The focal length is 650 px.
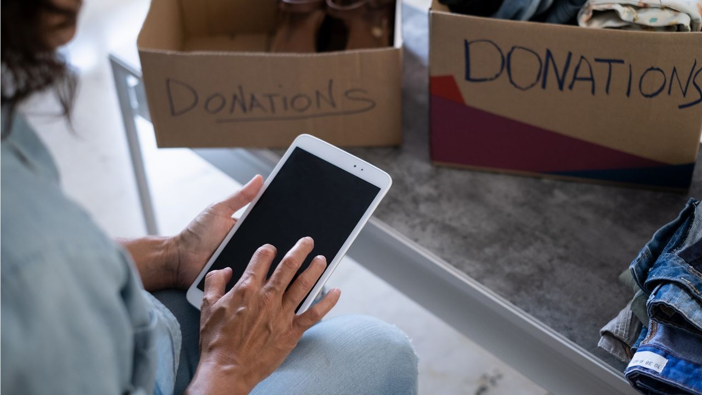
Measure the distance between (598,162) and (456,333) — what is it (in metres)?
0.61

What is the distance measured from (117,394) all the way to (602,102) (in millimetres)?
584

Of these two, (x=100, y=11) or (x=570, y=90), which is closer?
(x=570, y=90)

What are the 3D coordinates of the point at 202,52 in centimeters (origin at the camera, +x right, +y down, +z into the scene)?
(-18, -18, 79)

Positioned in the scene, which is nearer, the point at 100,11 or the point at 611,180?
the point at 611,180

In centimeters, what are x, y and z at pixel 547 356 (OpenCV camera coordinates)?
(21, 17, 68)

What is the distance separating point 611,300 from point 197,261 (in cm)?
46

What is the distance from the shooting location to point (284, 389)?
2.13 feet

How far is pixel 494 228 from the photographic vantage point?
793 millimetres

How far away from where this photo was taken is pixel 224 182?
1664 mm

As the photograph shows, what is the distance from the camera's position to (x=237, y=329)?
0.63 meters

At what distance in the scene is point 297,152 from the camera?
2.53ft

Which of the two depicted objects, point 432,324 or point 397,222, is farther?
point 432,324

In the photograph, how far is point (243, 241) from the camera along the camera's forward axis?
740 millimetres

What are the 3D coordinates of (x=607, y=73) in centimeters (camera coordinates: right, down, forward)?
(28, -14, 70)

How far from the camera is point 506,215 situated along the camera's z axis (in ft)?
2.65

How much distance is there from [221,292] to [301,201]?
135 mm

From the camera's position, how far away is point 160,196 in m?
1.62

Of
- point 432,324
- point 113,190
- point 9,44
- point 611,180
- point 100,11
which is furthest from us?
point 100,11

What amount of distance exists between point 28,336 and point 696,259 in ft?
1.74

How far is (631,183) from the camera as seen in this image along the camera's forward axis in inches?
31.8

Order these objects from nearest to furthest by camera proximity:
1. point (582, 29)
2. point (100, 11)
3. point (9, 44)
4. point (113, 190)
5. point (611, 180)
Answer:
point (9, 44), point (582, 29), point (611, 180), point (113, 190), point (100, 11)

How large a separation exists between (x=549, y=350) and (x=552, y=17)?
1.29ft
